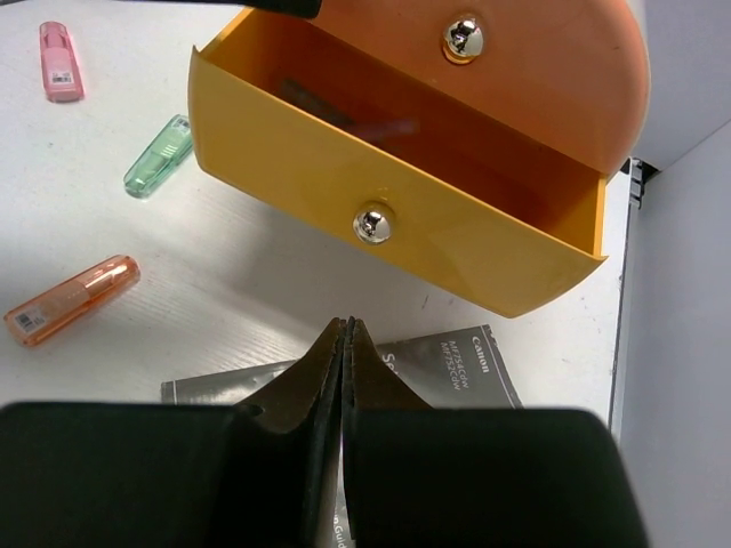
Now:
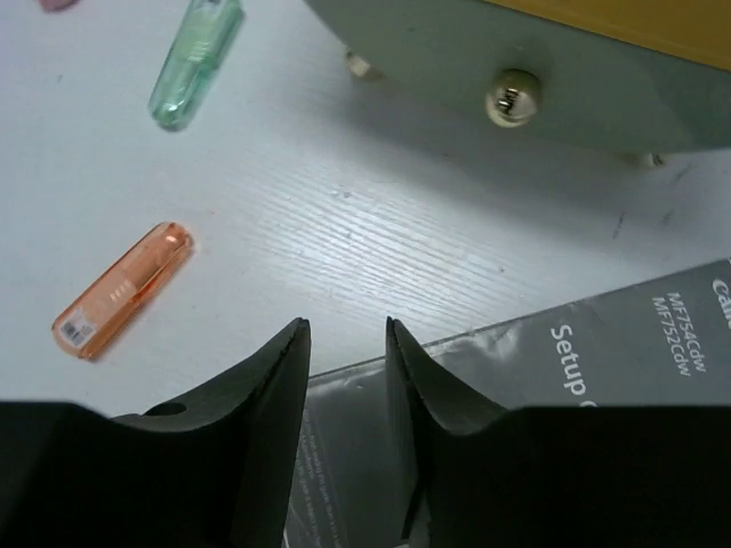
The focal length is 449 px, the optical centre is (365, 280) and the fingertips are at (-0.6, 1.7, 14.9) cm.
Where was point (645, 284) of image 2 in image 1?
[437, 335]
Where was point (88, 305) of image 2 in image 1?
[45, 303]
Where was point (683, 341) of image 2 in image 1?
[456, 369]
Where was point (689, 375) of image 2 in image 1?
[459, 389]
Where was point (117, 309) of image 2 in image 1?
[70, 309]
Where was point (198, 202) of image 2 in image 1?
[147, 247]
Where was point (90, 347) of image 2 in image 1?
[37, 335]
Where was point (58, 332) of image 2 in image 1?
[12, 320]
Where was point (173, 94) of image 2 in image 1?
[143, 173]
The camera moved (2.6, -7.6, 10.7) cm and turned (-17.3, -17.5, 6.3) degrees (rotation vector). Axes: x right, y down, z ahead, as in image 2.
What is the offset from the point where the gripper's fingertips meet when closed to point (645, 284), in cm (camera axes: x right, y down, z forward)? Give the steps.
Same point in image 1: (437, 335)
Lens distortion: small
With the camera's turn undone = (437, 335) rotated by (17.3, 17.5, -6.3) degrees = (591, 178)
Parallax in y = 178 - 284 = -106 px
Pixels from centre = 178 - 280 = -102 px
Depth = (focal length * move down - pixels from centre * move ahead) / parallax = (449 * (-7.6) - (-102) * 10.7) / (-106) = (-3412.4 - (-1091.4)) / (-106) = -2321 / (-106) = 21.9 cm
Right of the camera = (x - centre x) * depth / focal length = (645 - 365) * 21.9 / 449 = 13.7 cm
Down from the camera = (y - centre y) * depth / focal length = (284 - 280) * 21.9 / 449 = 0.2 cm
Offset = (right, down, depth) - fingertips = (13.7, 0.2, 21.9) - (-0.6, 1.7, 14.9) = (14.3, -1.5, 7.0) cm
If I closed now, would that point be between the fingertips? no
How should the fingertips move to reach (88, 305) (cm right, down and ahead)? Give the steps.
Same point in image 1: (45, 303)
Lens distortion: small
With the camera's turn undone = (45, 303) rotated by (17.3, 17.5, -6.3) degrees = (213, 195)
Parallax in x = 213 - 88 = 125 px
Pixels from centre = 213 - 365 = -152 px
Depth = (focal length * move right - pixels from centre * move ahead) / parallax = (449 * 2.6 - (-152) * 10.7) / 125 = (1167.4 - (-1626.4)) / 125 = 2793.8 / 125 = 22.4 cm
Right of the camera: about -14.0 cm
Down from the camera: about 1.2 cm
Offset = (right, down, depth) - fingertips = (-14.0, 1.2, 22.4) - (-0.6, 1.7, 14.9) = (-13.4, -0.5, 7.5) cm
If I closed now, would that point be between the fingertips? no
